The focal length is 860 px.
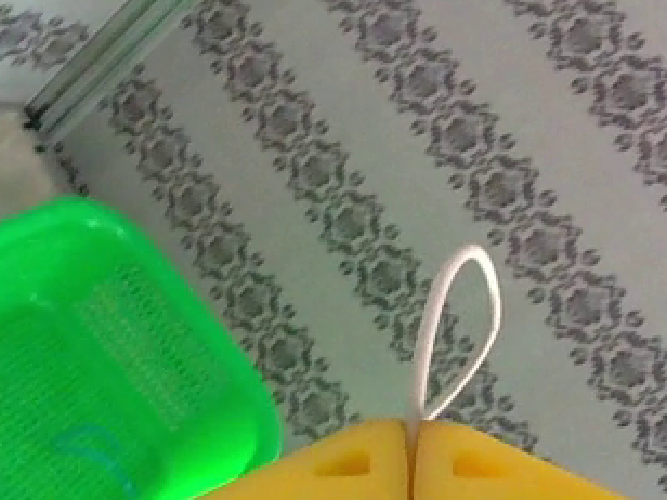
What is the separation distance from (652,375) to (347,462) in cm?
64.7

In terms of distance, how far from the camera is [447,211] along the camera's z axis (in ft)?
2.44

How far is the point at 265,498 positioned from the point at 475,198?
66.9cm

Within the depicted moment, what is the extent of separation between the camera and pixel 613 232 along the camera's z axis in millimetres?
678

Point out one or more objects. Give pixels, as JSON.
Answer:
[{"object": "white cable", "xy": [419, 405]}]

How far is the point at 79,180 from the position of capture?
3.059 ft

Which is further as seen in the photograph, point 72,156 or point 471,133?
point 72,156

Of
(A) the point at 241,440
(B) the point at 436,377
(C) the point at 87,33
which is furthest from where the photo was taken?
(C) the point at 87,33

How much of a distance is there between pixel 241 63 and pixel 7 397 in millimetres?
367

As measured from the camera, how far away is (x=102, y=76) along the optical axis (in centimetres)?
88.5

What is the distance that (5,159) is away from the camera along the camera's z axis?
812 mm

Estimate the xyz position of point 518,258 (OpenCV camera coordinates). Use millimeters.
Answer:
(157, 7, 718)

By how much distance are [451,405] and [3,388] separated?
361 mm

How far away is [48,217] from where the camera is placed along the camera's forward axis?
0.65 meters

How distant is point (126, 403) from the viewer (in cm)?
73.5

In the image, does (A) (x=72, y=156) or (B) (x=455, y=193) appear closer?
(B) (x=455, y=193)

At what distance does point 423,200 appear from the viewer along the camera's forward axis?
0.75 m

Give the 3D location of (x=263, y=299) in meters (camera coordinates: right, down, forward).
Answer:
(-0.066, 0.046, 0.839)
